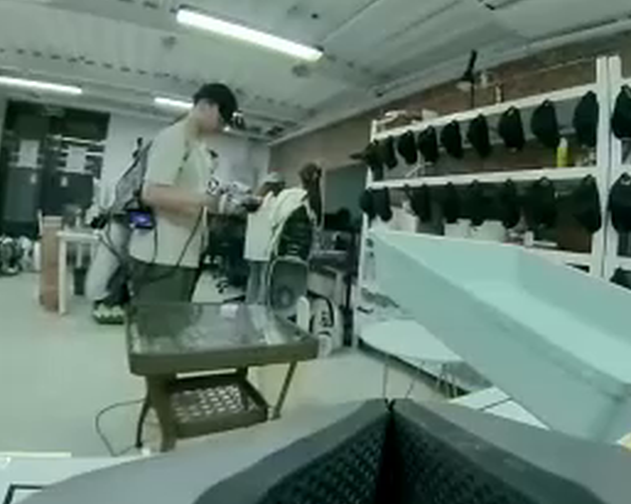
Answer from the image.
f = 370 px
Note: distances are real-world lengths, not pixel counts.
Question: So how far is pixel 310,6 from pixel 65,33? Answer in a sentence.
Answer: I'd say 3.08 meters.

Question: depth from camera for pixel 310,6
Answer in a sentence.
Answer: I'd say 2.96 meters.

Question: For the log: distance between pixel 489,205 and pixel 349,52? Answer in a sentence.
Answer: The distance is about 2.73 meters.

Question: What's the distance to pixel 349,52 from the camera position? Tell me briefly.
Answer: 3.81 meters.

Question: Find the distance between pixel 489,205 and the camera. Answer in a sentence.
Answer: I'd estimate 2.04 meters.

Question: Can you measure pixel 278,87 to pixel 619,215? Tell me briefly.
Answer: Estimated: 4.58 meters.

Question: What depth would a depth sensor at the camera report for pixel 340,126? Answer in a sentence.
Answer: It's about 4.88 meters away.

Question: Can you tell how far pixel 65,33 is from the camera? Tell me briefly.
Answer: Approximately 3.68 meters.

